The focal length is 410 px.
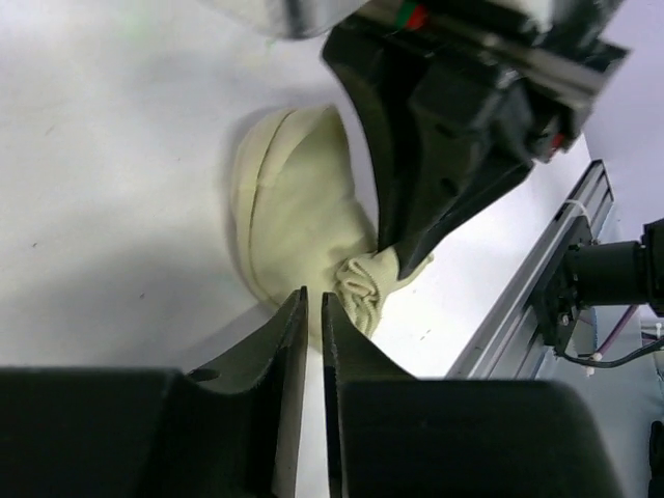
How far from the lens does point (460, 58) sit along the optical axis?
0.096 meters

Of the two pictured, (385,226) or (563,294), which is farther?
(563,294)

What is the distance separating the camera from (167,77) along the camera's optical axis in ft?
0.511

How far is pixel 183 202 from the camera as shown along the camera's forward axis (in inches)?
6.06

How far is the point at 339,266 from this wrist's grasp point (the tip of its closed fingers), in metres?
0.049

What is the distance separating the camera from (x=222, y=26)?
0.577ft

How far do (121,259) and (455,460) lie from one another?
0.440 feet

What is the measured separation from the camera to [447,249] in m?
0.280

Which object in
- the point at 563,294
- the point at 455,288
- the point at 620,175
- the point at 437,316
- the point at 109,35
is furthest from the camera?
the point at 620,175

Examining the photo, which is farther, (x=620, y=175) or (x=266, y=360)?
(x=620, y=175)

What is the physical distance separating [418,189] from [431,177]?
0.42 inches

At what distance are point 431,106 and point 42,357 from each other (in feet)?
0.425

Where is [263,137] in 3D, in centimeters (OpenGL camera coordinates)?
(-2.7, 4.7, -16.5)

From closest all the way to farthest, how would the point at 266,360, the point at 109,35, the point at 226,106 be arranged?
the point at 266,360, the point at 109,35, the point at 226,106

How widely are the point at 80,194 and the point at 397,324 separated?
169 millimetres

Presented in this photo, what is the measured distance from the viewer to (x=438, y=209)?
149mm

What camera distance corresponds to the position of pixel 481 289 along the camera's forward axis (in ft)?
1.009

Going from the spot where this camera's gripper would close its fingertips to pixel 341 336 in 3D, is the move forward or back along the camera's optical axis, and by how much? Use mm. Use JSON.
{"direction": "back", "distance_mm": 49}

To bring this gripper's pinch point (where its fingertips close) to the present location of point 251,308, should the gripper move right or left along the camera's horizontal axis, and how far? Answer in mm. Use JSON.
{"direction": "left", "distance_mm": 27}

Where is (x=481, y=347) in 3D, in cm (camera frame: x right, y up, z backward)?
(11.1, -7.0, -29.6)

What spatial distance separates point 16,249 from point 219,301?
0.067 m

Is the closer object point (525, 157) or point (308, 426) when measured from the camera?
point (525, 157)

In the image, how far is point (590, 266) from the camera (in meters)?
0.393

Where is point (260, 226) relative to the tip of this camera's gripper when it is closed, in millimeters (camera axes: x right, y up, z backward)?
(-23, 28, -19)

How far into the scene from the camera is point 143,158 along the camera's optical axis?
0.478 feet

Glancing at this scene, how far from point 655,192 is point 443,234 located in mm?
601

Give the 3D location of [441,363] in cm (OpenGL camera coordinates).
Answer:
(7.1, -7.1, -25.8)
